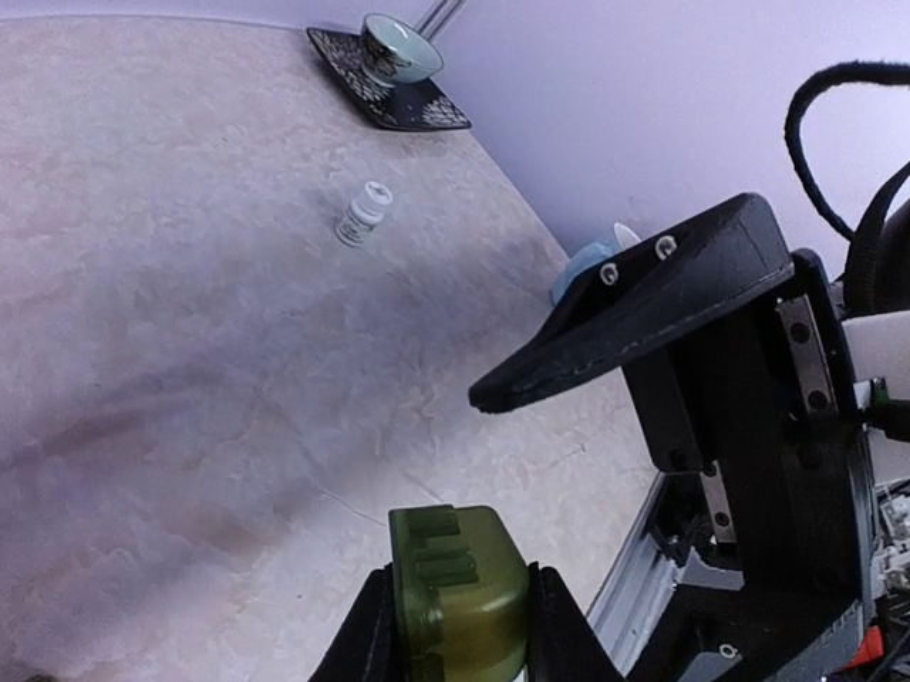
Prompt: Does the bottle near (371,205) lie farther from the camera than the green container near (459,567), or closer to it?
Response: farther

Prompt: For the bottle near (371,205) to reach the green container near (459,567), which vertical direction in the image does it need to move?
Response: down

